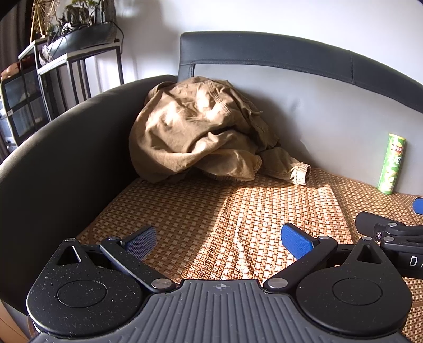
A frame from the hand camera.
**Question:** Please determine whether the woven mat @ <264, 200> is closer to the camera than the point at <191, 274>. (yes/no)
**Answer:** No

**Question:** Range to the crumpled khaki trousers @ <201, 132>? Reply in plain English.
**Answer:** From where the picture was taken, the crumpled khaki trousers @ <201, 132> is about 44.0 cm away.

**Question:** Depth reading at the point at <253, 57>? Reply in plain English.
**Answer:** In this image, the depth of the point at <253, 57> is roughly 54.7 cm.

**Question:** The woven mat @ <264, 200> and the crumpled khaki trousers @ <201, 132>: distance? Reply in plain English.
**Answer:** The segment joining the woven mat @ <264, 200> and the crumpled khaki trousers @ <201, 132> has a length of 22.1 cm.

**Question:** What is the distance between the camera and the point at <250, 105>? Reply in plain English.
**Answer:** In this image, the depth of the point at <250, 105> is roughly 55.1 cm.

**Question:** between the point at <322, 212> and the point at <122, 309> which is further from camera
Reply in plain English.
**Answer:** Out of the point at <322, 212> and the point at <122, 309>, the one further from the camera is the point at <322, 212>.

